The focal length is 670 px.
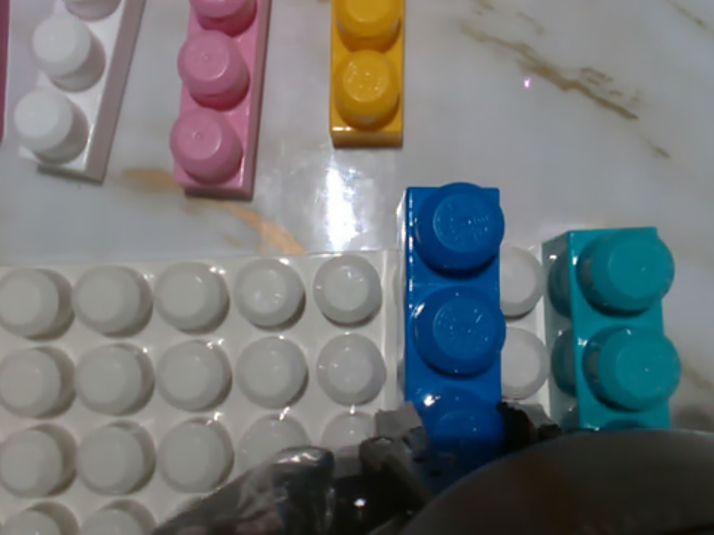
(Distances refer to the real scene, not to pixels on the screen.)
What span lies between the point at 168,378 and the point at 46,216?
4.09 inches

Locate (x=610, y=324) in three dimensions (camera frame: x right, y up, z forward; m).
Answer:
(0.089, -0.020, 0.239)

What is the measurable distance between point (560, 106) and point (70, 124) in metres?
0.21

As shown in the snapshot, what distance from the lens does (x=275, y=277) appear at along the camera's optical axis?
26.4 cm

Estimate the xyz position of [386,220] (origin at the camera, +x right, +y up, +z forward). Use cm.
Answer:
(1.3, 2.1, 30.4)

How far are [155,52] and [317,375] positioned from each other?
0.551 feet

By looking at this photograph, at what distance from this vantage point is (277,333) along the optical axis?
0.28 metres

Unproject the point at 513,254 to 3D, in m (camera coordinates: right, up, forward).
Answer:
(0.061, 0.005, 0.264)

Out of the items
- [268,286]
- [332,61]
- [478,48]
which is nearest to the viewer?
[268,286]

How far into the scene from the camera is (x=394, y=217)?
0.30 metres

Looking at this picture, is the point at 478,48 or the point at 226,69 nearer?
the point at 226,69

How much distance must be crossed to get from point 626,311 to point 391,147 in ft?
0.41

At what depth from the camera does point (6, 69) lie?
1.022ft

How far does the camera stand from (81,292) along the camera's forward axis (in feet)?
0.87

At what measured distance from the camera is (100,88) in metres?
0.29

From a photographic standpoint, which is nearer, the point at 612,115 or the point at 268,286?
the point at 268,286

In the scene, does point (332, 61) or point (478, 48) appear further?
point (478, 48)

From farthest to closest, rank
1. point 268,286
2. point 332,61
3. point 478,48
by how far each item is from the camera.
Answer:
1. point 478,48
2. point 332,61
3. point 268,286

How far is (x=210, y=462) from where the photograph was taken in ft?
0.87

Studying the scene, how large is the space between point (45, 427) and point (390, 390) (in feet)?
0.46

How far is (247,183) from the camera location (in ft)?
0.97

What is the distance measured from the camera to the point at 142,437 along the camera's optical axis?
0.889 feet
